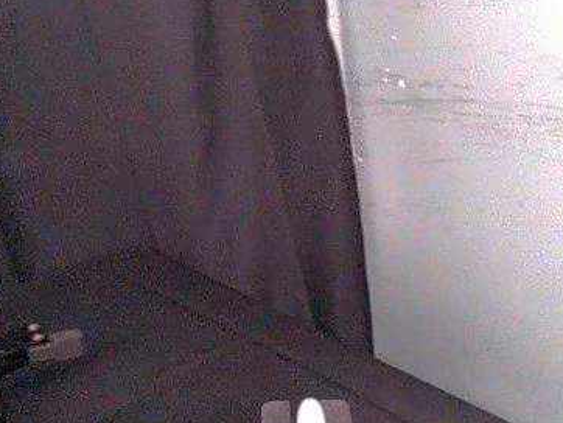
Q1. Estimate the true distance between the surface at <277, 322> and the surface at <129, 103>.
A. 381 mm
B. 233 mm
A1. A.

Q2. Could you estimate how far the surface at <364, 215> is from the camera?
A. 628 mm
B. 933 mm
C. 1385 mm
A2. B.

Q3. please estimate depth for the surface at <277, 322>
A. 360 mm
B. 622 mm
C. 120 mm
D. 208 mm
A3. B.

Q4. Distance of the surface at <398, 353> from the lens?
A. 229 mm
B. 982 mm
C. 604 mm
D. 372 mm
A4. B.

